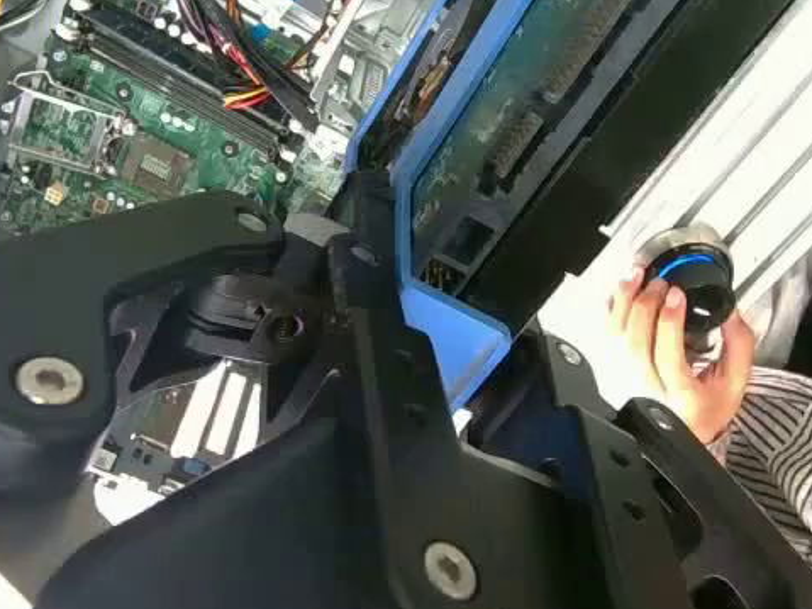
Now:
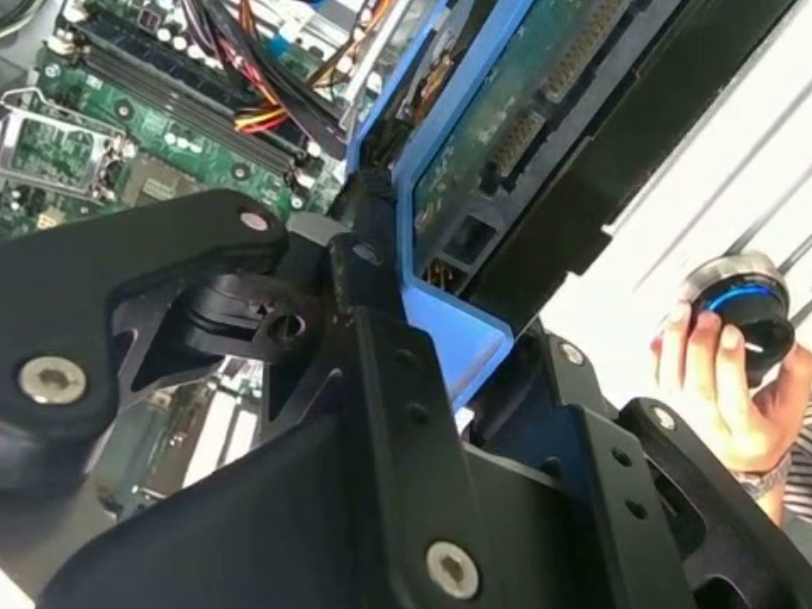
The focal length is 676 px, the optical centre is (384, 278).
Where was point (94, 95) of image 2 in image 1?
[97, 78]
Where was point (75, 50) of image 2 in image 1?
[80, 36]
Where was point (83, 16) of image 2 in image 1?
[88, 6]
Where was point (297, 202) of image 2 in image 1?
[281, 177]
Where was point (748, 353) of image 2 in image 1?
[690, 314]
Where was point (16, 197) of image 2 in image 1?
[25, 172]
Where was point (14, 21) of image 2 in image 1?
[26, 10]
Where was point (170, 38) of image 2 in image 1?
[165, 26]
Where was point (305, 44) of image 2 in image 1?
[287, 32]
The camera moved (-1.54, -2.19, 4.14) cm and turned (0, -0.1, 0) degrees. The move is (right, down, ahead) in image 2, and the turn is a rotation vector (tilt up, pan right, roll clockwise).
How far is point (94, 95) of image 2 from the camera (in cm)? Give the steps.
In image 1: (97, 78)
Lens distortion: small
With the camera's turn undone = (97, 78) rotated by (0, 0.1, 0) degrees = (98, 78)
Disparity in y = 78 − 95 = -17 px
Pixels from centre = 78 − 278 = -200 px
Depth = (focal length × move down − pixels from centre × move ahead) / disparity = (676 × (-2.19) − (-200) × 4.14) / (-17) = (-1480.44 − (-828)) / (-17) = -652.44 / (-17) = 38.4 cm
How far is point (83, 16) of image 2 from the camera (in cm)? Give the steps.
In image 1: (88, 6)
Lens distortion: small
With the camera's turn undone = (88, 6) rotated by (0, 0.1, 0) degrees = (89, 6)
Disparity in y = 6 − 16 = -10 px
Pixels from centre = 6 − 278 = -272 px
Depth = (focal length × move down − pixels from centre × move ahead) / disparity = (676 × (-2.19) − (-272) × 4.14) / (-10) = (-1480.44 − (-1126.08)) / (-10) = -354.36 / (-10) = 35.4 cm
